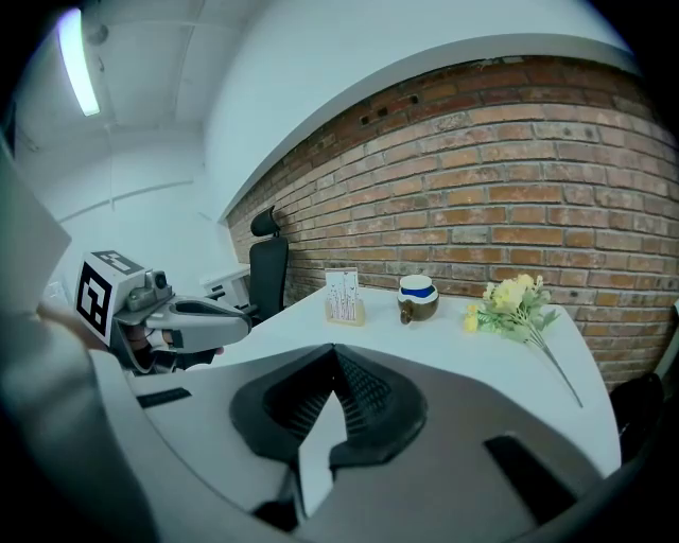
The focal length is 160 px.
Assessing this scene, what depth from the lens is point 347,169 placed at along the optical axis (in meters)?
0.60

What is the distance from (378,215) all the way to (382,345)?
459 mm

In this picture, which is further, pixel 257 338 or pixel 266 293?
pixel 266 293

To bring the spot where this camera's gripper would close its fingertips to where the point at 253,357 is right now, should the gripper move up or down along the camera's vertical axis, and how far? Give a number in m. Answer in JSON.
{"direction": "down", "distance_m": 0.163}

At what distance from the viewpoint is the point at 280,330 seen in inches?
16.89

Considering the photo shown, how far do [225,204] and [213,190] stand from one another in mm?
604

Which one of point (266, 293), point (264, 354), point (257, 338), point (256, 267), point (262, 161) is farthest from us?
point (256, 267)

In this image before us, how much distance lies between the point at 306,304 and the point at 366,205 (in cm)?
44.4

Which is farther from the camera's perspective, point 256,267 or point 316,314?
point 256,267

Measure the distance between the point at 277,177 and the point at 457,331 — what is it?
116.4cm

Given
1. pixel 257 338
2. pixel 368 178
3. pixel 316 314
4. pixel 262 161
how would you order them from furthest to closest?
pixel 262 161 → pixel 368 178 → pixel 316 314 → pixel 257 338

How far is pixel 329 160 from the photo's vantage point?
0.64m

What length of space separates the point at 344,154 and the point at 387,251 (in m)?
0.44

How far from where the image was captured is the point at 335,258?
80.8 cm

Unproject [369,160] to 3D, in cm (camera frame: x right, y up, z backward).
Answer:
(11.5, 40.3, -52.9)

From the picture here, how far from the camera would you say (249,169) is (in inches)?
33.61

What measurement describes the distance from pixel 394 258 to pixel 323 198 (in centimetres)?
43.8

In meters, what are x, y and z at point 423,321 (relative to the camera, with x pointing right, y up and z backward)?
(0.200, -0.126, -0.341)

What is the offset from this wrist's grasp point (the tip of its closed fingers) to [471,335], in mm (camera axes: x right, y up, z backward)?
(274, -83, -148)

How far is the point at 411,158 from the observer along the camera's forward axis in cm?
43.7

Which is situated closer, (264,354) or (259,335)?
(264,354)

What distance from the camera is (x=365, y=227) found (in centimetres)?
64.0

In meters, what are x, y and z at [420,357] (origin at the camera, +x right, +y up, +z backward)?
(0.148, -0.163, -0.251)

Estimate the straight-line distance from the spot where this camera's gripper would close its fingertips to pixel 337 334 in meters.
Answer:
0.29

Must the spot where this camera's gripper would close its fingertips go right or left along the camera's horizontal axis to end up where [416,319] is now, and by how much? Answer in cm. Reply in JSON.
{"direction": "right", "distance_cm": 18.7}

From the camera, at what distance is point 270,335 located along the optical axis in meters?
0.41

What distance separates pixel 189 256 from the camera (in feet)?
5.64
